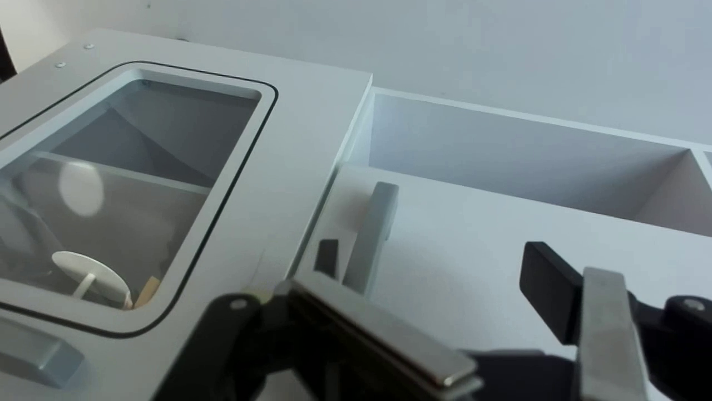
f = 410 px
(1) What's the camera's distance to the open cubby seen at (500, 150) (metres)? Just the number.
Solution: 0.340
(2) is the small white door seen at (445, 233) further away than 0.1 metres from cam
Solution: Yep
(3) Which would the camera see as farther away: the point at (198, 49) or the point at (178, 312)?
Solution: point at (198, 49)
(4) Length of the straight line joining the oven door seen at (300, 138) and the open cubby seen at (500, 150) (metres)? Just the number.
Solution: 0.173
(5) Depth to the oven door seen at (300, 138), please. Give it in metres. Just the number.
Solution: 0.266
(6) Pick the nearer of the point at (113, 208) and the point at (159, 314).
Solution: point at (159, 314)
